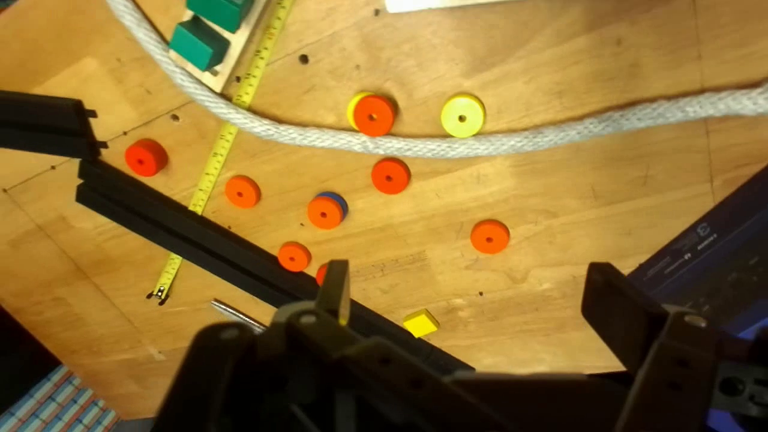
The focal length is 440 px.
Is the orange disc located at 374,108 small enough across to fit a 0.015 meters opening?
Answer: No
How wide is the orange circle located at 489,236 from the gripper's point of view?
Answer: 0.038 meters
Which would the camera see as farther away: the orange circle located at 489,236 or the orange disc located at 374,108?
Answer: The orange circle
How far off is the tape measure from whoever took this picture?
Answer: 0.410 meters
